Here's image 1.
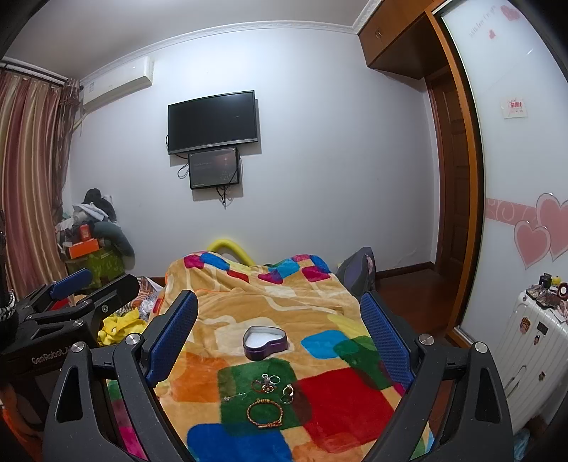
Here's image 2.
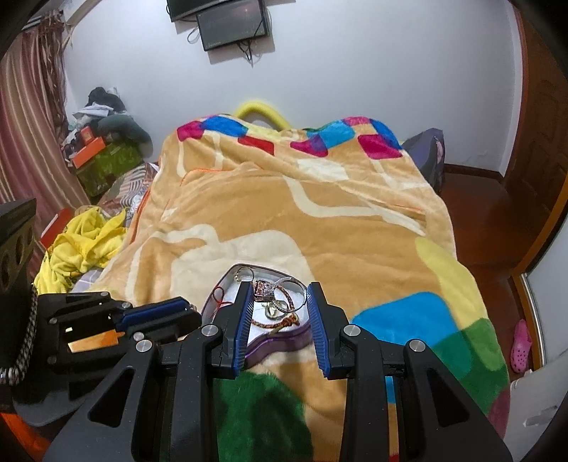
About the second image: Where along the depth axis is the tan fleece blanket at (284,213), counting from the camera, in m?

0.28 m

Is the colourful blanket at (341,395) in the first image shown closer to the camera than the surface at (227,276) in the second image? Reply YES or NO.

NO

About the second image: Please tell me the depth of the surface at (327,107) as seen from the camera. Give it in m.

1.17 m

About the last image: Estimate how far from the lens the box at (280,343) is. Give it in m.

0.16 m

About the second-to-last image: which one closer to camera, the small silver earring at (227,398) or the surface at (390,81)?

the small silver earring at (227,398)

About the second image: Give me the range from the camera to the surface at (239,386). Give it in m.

0.15 m

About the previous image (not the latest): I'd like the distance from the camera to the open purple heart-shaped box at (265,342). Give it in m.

0.45 m

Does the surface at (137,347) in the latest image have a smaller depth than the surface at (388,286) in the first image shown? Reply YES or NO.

YES

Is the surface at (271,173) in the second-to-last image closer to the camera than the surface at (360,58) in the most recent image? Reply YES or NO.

NO

